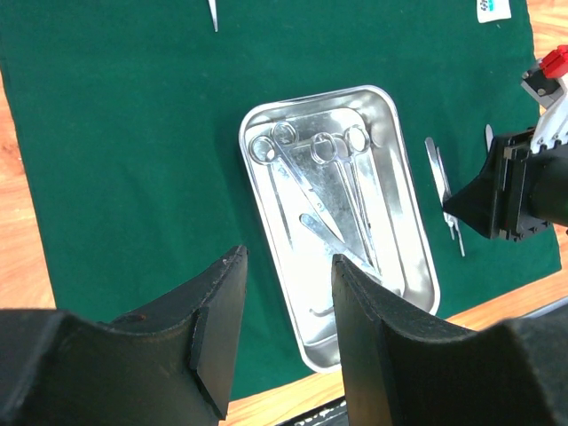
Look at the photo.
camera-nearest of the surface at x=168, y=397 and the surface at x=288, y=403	the surface at x=168, y=397
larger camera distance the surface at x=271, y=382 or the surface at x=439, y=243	the surface at x=439, y=243
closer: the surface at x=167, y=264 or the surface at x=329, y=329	the surface at x=167, y=264
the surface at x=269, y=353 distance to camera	32.9 cm
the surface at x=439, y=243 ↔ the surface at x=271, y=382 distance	24.6 cm
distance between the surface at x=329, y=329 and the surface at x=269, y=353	6.7 cm
